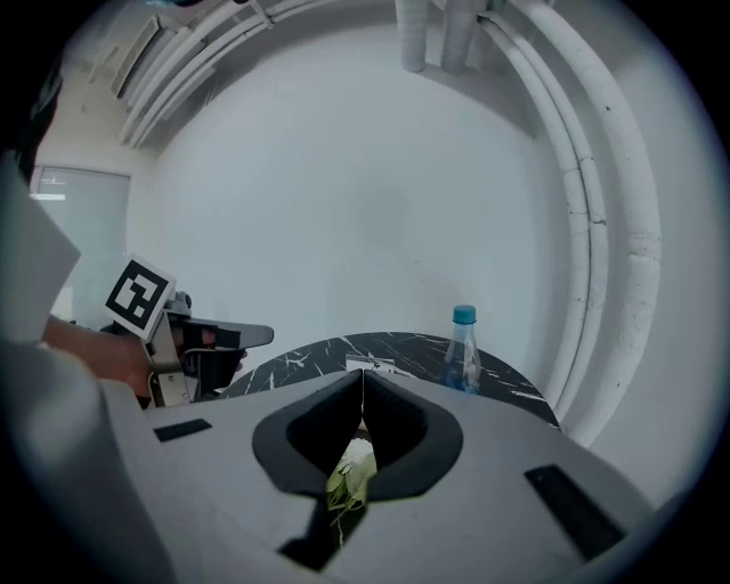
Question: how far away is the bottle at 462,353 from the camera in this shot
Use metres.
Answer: About 0.212 m

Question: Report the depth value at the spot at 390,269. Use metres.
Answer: About 0.665 m

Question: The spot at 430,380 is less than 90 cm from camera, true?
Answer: Yes

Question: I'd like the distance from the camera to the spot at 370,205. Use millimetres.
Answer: About 641 mm

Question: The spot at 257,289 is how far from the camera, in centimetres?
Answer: About 81.8 cm

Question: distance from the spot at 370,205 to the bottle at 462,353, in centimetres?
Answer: About 61.1 cm

